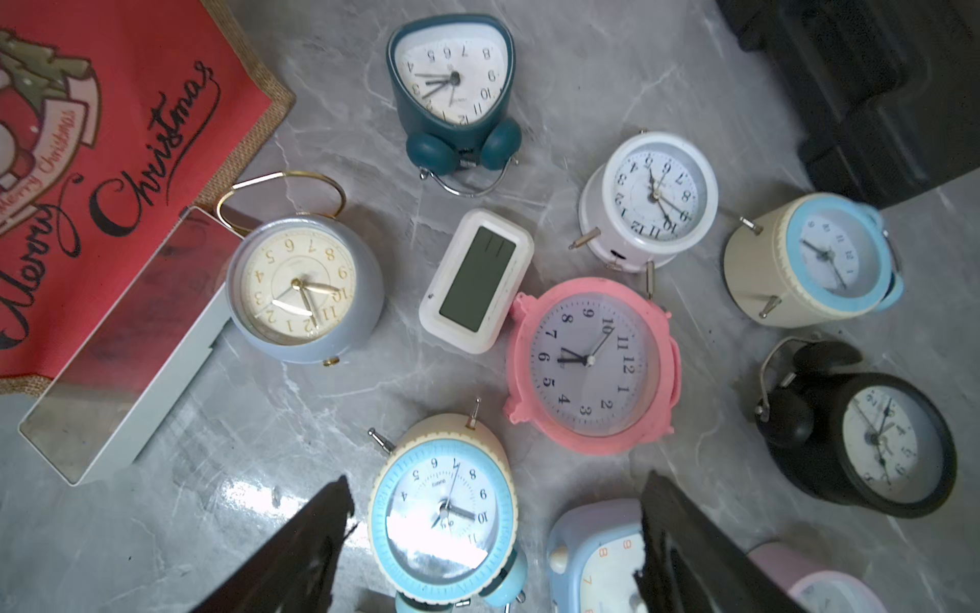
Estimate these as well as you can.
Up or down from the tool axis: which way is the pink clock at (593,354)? down
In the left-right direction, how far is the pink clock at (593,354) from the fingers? right: 6.9 centimeters
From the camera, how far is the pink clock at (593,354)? 22.9 centimeters
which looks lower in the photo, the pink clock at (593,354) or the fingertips the fingertips
